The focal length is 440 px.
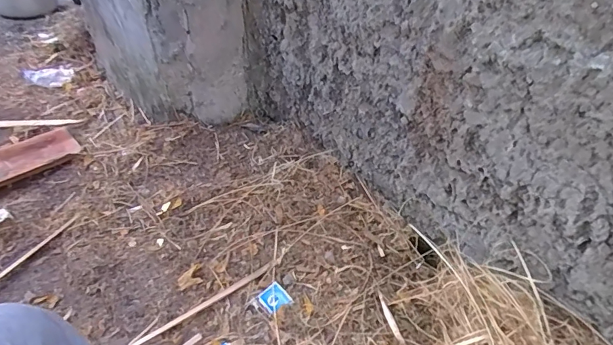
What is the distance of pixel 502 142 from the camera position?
0.914m

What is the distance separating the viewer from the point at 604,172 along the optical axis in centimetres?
80.0

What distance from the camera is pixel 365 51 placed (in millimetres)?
1081

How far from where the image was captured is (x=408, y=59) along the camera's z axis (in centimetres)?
100.2

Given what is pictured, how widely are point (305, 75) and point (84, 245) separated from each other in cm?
75.2

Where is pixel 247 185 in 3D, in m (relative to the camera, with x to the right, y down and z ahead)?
(-0.169, 0.036, 1.250)

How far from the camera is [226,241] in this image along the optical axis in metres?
1.133

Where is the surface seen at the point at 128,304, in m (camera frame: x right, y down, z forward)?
(-0.415, 0.307, 1.023)

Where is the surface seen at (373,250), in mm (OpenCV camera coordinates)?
(169, 197, 1100)

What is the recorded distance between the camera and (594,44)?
71.9cm

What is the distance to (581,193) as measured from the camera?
2.736 ft

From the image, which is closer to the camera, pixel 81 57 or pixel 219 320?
pixel 219 320

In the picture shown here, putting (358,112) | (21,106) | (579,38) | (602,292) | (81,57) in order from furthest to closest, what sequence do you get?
(81,57) > (21,106) > (358,112) > (602,292) > (579,38)

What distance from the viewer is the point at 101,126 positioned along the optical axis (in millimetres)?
1520

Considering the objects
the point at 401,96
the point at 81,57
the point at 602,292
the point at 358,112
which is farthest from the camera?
the point at 81,57

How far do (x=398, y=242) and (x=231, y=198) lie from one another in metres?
0.469

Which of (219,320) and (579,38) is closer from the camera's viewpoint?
(579,38)

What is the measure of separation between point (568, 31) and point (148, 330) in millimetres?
1011

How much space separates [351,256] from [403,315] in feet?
0.630

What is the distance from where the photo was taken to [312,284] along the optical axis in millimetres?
1037

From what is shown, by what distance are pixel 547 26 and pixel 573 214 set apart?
14.18 inches

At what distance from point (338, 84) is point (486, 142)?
1.400 ft
